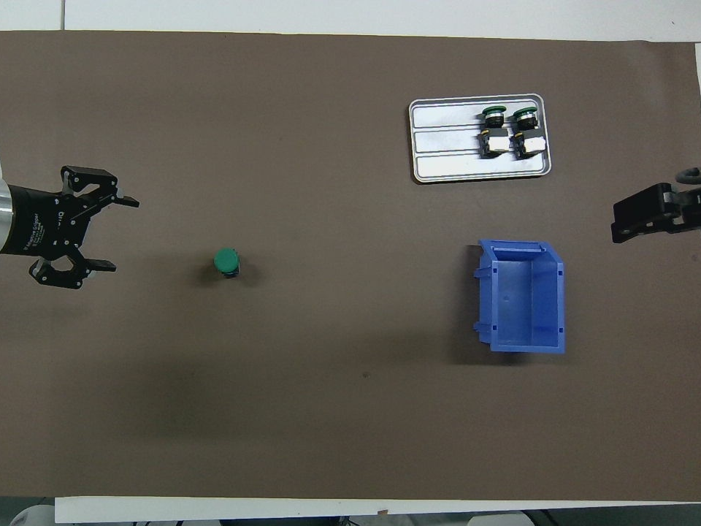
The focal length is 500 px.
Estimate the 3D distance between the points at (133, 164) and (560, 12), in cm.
80.5
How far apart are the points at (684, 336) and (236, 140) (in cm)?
83.1
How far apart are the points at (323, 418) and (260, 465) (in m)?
0.128
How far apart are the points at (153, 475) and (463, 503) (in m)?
0.509
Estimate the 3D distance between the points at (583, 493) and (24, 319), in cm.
97.0
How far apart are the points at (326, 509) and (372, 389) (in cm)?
20.8
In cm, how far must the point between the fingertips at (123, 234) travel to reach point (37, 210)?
14.4
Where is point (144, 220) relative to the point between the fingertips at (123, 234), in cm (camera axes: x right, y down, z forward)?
-2.2, -3.4, 19.4
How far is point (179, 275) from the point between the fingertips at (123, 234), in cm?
20.1
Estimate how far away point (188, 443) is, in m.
0.821
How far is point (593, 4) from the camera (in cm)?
90.0
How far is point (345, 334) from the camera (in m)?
0.843
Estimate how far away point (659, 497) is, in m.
0.822
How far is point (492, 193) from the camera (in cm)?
86.3
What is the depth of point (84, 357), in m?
0.839
